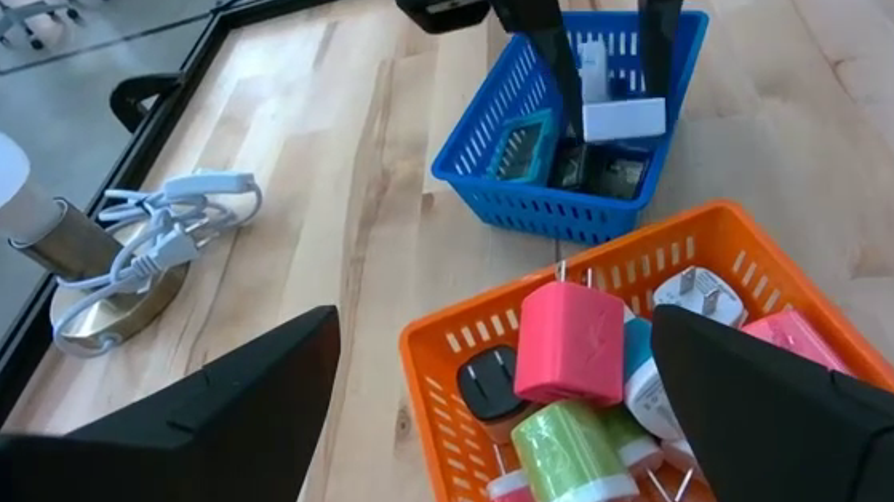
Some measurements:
[request] Is the white plug over to the right of my hand? Write 1 for yes and 0 for no.
[reply] 1
[request] are my fingertips right of the pink plug block at (566, 339)? Write 1 for yes and 0 for no.
[reply] 0
[request] What's the sideways direction that gets the gripper clear of the green block at (566, 453)?
[reply] Left.
[request] Is 20 mm of forward travel enough to carry the fingertips beyond the point where they line up with the green block at (566, 453)? Write 1 for yes and 0 for no.
[reply] 0
[request] which way vertically in the image should the gripper go to back away from the green block at (566, 453), down or up?
[reply] Up.
[request] in the photo, does the green block at (566, 453) have to go down or up to get to the white plug?
[reply] Up.
